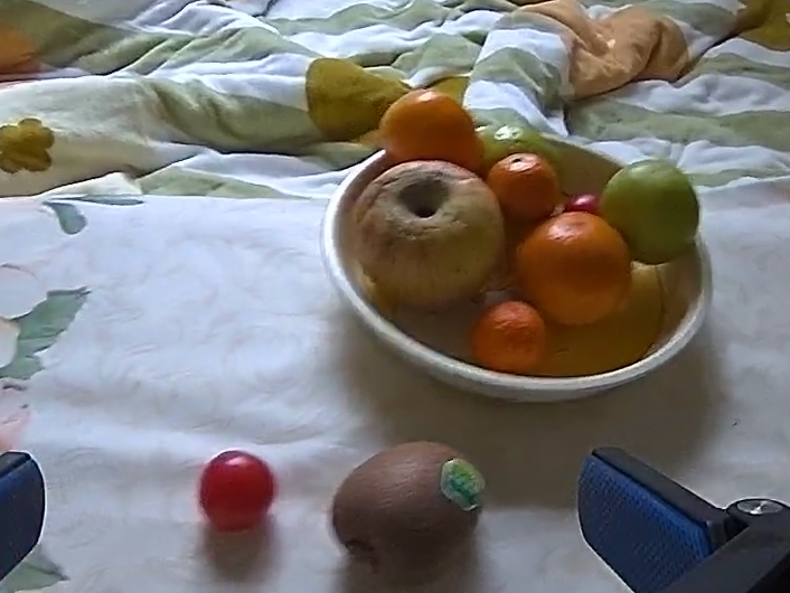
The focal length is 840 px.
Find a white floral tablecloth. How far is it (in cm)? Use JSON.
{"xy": [177, 338], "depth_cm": 40.0}
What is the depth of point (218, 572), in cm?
30.8
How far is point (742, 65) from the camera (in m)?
0.955
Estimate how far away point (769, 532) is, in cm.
8.6
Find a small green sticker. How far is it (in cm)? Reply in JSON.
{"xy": [463, 486], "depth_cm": 29.8}
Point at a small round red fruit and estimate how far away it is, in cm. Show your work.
Pixel: (238, 489)
Edges: (236, 450), (236, 534)
Apparent size = 534 - 450 = 84 px
Actual size: about 3.3 cm
Distance from the camera = focal length * actual size / apparent size = 840 * 3.3 / 84 = 33.0 cm
